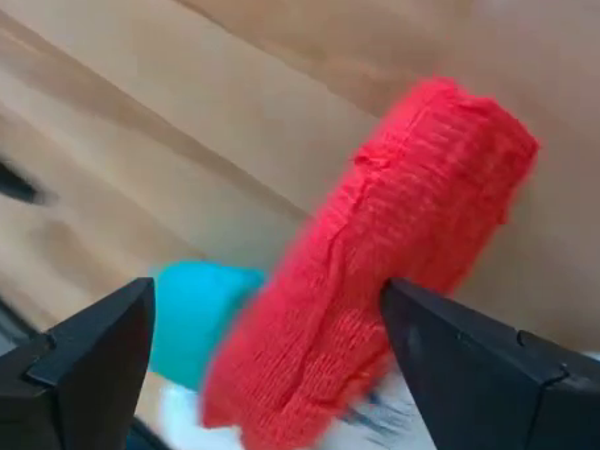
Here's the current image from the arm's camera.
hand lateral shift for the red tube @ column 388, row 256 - 3 centimeters right.
